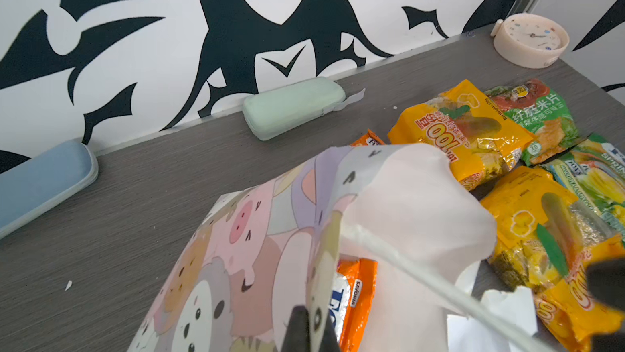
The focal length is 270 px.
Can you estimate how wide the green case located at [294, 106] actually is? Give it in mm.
72
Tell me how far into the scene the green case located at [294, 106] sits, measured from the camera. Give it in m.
0.45
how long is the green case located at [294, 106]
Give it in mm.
173
